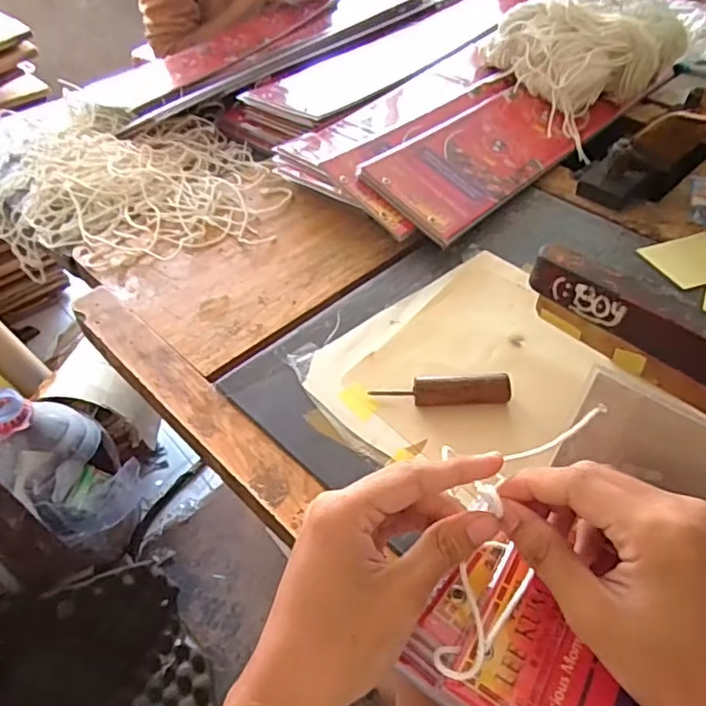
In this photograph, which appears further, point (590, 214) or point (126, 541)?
point (126, 541)

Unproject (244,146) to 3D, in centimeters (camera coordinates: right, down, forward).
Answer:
(-12.8, -24.5, 68.5)

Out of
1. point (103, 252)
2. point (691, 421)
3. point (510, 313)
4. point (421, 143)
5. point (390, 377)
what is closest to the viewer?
point (691, 421)

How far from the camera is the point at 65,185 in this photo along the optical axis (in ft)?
1.92

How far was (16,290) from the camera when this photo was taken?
1597 mm

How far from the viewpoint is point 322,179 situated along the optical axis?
546 millimetres

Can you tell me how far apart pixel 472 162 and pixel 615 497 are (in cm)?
43.1

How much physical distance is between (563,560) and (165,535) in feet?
3.77

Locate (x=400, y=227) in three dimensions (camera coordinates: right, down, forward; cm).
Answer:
(4.3, -11.3, 51.9)

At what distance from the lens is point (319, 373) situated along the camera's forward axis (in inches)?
16.70

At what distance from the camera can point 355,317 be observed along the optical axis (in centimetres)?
46.8

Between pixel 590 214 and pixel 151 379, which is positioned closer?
pixel 151 379

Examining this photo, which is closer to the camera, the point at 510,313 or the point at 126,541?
the point at 510,313

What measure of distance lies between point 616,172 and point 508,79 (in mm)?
196

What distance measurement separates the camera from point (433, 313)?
0.47 meters

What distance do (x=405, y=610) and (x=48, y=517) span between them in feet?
3.22

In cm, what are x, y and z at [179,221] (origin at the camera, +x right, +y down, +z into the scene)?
(-16.7, -12.6, 55.4)

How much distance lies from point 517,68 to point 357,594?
651mm

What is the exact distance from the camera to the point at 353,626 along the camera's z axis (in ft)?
0.77

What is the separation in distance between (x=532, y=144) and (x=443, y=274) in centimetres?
23.9

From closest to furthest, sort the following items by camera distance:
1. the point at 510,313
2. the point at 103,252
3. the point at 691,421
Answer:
the point at 691,421, the point at 510,313, the point at 103,252

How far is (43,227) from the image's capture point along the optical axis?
57.7cm

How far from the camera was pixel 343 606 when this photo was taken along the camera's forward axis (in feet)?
0.78
